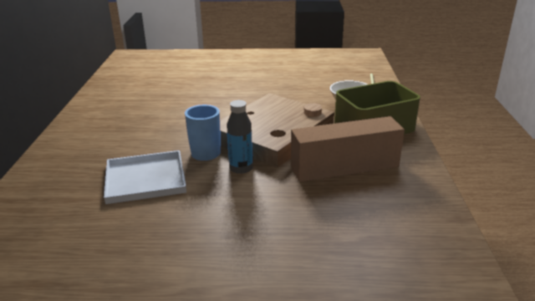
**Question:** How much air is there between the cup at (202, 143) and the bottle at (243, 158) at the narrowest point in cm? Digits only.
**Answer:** 3.8

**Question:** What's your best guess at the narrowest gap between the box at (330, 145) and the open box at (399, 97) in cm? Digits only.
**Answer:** 5.0

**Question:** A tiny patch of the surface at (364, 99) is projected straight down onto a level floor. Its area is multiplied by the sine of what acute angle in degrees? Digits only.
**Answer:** 0

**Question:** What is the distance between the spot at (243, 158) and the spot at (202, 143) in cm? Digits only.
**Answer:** 9.6

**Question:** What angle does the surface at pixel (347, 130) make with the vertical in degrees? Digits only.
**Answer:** 90

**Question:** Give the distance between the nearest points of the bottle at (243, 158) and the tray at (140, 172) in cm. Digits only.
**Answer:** 9.1

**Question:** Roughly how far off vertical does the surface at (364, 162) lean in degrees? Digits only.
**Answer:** 0

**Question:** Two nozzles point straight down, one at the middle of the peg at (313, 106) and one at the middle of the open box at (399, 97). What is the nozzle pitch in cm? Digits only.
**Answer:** 14.2

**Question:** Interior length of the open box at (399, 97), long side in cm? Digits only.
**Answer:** 15.1

